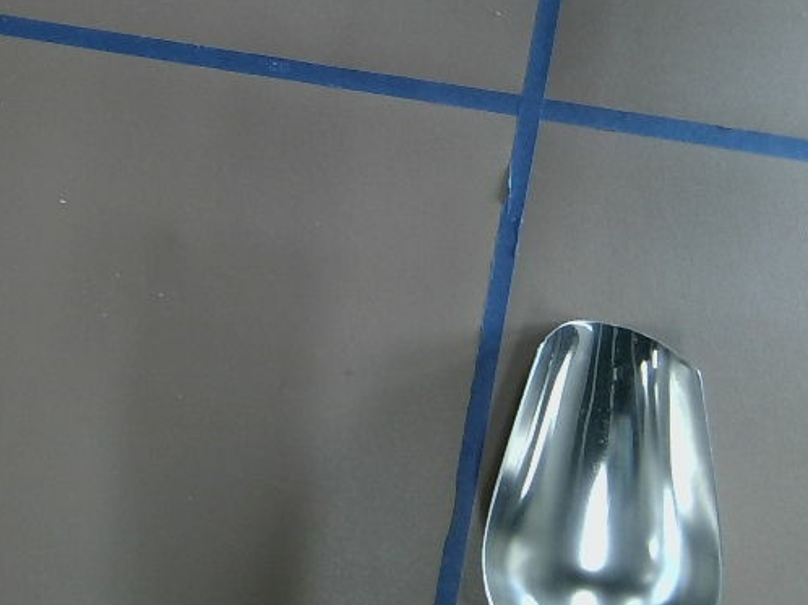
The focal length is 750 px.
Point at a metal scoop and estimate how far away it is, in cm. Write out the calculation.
Location: (604, 506)
Opposite edges: (502, 468), (711, 468)
Span in pixels = 711 − 502 = 209 px
Actual span ≈ 9.3 cm
Depth = focal length × actual span ÷ span in pixels = 750 × 9.3 ÷ 209 = 33.4 cm
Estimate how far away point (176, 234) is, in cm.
36.1
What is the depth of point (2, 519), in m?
0.365
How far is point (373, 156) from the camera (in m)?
0.355
